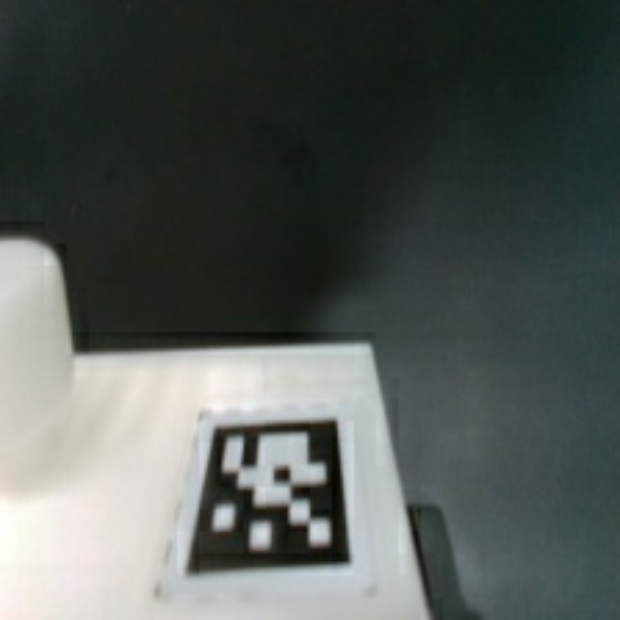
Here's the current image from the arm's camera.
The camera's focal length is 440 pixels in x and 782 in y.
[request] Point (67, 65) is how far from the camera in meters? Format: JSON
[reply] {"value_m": 0.096}
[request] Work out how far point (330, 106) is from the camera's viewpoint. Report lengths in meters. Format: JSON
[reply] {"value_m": 0.100}
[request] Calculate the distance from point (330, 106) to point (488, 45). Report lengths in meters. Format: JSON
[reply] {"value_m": 0.036}
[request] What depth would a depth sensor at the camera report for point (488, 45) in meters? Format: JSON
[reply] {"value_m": 0.099}
